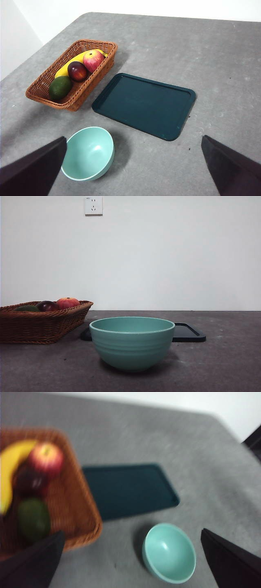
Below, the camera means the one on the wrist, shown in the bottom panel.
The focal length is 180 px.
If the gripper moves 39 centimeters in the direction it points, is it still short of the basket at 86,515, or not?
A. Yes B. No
B
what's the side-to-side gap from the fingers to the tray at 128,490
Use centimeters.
1.4 centimeters to the left
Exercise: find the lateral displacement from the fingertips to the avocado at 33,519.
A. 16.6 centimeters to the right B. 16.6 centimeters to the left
B
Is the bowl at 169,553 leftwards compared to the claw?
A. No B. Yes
A
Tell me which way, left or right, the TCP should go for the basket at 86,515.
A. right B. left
B
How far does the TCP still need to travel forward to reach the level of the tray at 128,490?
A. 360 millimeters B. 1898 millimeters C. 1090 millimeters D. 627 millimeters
A
